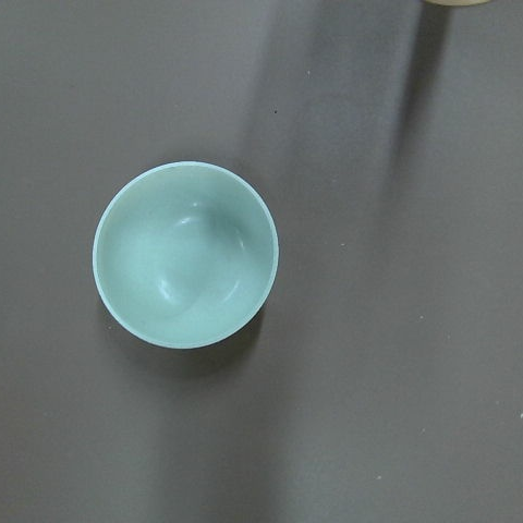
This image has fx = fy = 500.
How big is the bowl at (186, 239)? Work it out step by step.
Physical span ≈ 13.5 cm
Edge pixels: (119, 321), (252, 188)
Apparent span = sqrt((252 - 119)^2 + (321 - 188)^2) = 188 px
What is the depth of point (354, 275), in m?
0.401
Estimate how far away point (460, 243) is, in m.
0.396
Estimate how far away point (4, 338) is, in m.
0.424
